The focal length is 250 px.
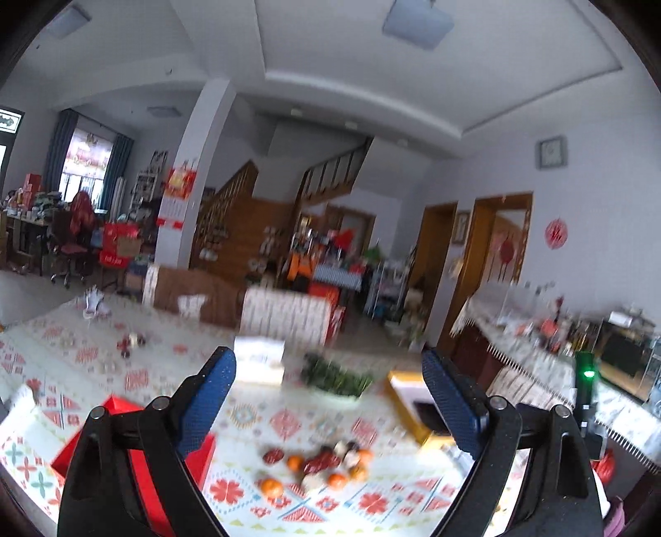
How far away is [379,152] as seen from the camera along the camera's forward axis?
4147mm

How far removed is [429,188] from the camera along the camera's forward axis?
412.0cm

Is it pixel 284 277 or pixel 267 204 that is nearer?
pixel 284 277

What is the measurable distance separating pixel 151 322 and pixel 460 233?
3348 millimetres

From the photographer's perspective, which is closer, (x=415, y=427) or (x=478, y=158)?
(x=415, y=427)

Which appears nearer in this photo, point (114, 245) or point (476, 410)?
point (476, 410)

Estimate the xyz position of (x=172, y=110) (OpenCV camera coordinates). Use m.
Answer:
(-3.321, -3.562, 3.733)

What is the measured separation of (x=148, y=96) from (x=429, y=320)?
643.6 cm

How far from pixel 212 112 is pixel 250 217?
87.38 inches

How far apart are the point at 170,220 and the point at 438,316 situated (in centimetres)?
348.1

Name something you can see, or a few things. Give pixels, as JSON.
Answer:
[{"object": "red tray", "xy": [70, 454]}]

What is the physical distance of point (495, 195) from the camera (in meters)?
2.390

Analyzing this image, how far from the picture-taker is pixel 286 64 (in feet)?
6.402

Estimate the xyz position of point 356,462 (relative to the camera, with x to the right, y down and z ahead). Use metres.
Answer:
(0.050, 0.338, 0.378)

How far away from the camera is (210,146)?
242.6 centimetres

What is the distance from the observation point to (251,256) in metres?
3.687

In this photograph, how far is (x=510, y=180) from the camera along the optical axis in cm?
214.7

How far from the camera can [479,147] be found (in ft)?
8.554
